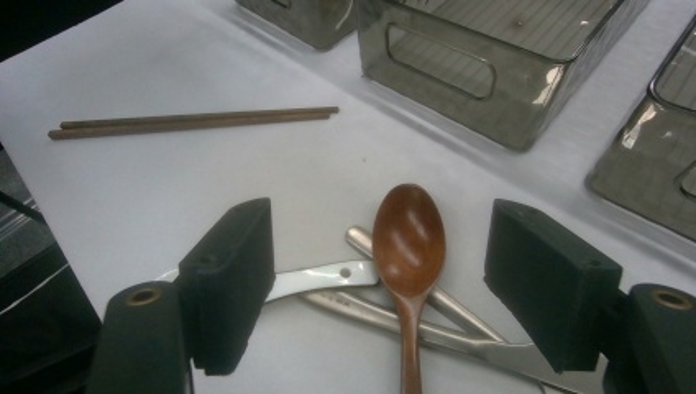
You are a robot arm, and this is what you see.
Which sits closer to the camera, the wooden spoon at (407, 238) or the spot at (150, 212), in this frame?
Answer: wooden spoon at (407, 238)
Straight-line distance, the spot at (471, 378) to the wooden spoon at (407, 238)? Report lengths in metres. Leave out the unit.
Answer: 0.076
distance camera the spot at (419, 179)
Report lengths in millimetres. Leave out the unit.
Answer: 244
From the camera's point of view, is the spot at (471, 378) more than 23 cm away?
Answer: no
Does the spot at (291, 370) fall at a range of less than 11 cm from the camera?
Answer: no
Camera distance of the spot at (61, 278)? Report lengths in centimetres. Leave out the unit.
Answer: 31.4
